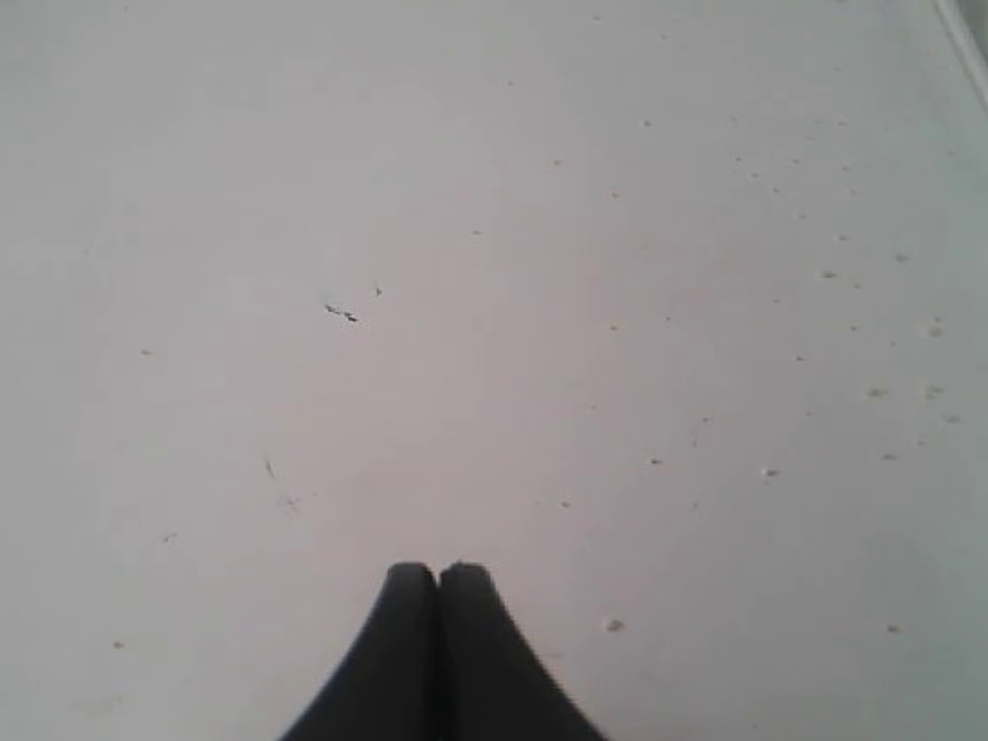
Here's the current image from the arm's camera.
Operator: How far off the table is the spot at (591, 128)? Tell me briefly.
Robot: Its height is 0 millimetres.
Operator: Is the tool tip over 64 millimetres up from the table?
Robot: Yes
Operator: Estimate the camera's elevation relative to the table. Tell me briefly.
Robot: The camera is at 223 millimetres.
